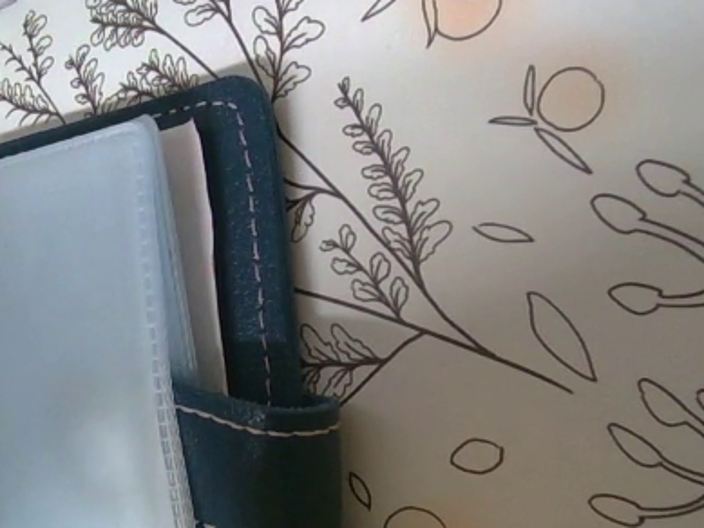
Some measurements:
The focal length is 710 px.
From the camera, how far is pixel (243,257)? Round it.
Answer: 9 centimetres
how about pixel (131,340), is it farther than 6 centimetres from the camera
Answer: Yes
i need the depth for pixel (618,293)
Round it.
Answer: 8 centimetres
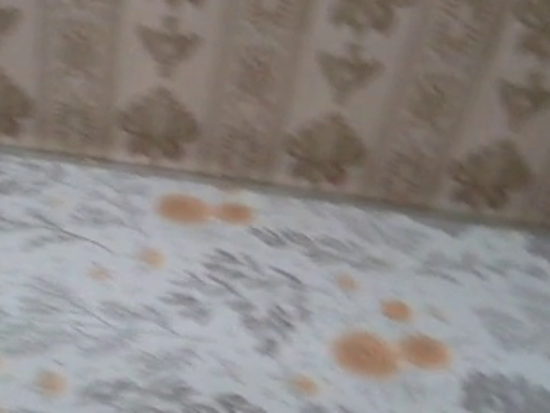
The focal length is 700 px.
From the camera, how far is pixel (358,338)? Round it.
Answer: 46 centimetres
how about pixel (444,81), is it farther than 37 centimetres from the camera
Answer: Yes
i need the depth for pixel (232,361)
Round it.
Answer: 42 centimetres
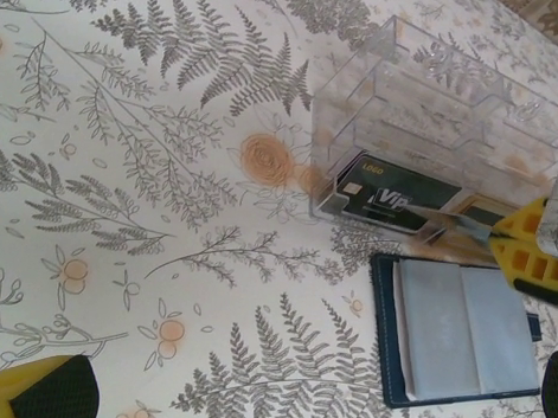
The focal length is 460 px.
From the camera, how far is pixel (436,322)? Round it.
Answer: 32 centimetres
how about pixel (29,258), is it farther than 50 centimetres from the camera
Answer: No
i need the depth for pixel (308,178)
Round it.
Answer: 33 centimetres
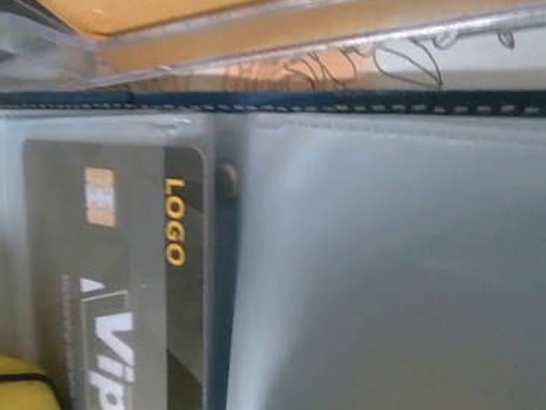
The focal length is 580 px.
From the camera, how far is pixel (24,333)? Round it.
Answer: 13 centimetres
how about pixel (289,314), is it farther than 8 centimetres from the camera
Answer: Yes
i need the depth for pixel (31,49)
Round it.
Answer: 11 centimetres
